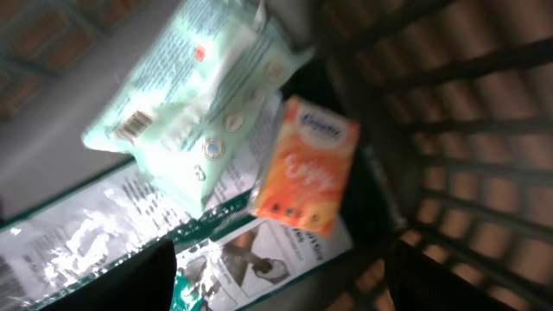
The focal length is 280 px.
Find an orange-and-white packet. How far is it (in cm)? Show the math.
Position in the image: (298, 199)
Endpoints: (290, 224), (328, 110)
Size in the image = √((328 - 290)² + (224 - 110)²) = 120 px
Physical size ≈ 7.2 cm
Distance = focal length · physical size / size in the image = 280 · 7.2 / 120 = 16.8 cm
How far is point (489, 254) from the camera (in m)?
0.16
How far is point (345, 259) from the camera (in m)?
0.21
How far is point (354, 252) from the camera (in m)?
0.21
